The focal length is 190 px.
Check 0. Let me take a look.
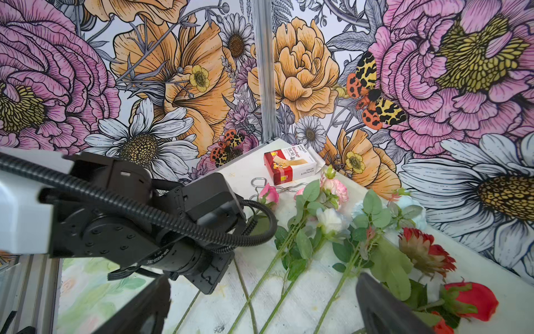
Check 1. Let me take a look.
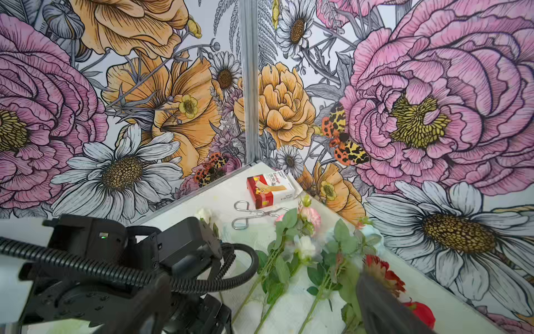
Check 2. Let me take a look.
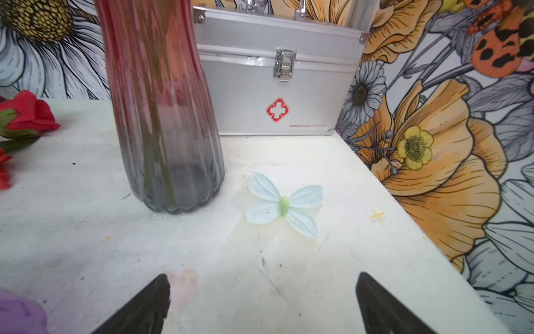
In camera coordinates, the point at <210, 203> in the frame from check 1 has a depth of 599 millimetres.
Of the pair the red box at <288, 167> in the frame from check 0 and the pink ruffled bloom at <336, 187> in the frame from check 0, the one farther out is the red box.
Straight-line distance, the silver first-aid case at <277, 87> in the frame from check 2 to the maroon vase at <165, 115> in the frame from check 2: 198 millimetres.
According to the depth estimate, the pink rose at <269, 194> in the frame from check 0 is 453 millimetres from the camera.
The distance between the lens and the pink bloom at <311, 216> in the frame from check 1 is 479 millimetres.
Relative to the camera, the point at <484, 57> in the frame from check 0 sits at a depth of 271 millimetres.
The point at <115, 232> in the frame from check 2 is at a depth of 187 millimetres.
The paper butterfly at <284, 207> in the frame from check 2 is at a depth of 234 millimetres.
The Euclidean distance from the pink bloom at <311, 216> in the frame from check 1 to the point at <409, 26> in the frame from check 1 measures 390 millimetres.
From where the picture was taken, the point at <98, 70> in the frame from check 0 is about 388 millimetres away.
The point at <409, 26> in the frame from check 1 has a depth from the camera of 312 millimetres.
